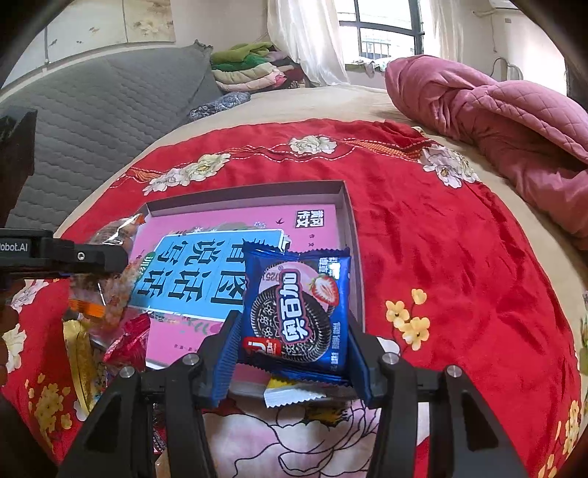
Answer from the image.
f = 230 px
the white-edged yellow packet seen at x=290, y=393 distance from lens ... 98 mm
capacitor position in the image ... not in frame
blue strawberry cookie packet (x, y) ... x=296, y=313
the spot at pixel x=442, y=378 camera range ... 62 mm
